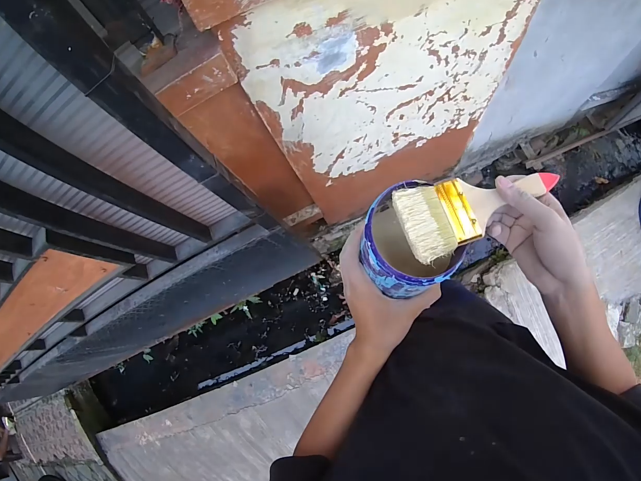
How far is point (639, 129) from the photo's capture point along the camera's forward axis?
1482mm

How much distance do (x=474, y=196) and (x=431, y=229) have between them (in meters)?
0.06

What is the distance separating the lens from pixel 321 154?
82.0 cm

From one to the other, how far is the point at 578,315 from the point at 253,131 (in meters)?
0.64

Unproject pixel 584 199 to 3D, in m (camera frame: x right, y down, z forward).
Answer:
(1.680, -0.284, 1.544)

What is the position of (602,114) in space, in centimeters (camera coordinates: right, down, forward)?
(178.4, -86.4, 135.9)

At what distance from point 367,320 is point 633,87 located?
2.01 m

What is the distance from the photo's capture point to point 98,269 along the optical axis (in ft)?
1.79

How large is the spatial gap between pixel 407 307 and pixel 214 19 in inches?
17.14

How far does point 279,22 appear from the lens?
38.0cm

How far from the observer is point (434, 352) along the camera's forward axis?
0.35 metres

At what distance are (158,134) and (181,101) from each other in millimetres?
155

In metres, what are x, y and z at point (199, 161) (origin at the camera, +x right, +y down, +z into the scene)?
(-0.164, -0.103, 0.399)

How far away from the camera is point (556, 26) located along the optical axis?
51.1 cm

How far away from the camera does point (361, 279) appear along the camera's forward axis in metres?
0.36

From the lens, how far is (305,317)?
1.73 metres

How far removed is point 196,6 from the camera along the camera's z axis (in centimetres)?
28.7
